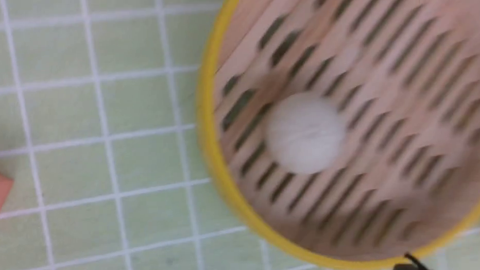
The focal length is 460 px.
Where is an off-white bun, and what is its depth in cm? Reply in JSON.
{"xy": [306, 128], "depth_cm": 32.2}
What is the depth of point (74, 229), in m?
0.34
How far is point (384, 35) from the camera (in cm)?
37.3
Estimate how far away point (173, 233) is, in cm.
35.4
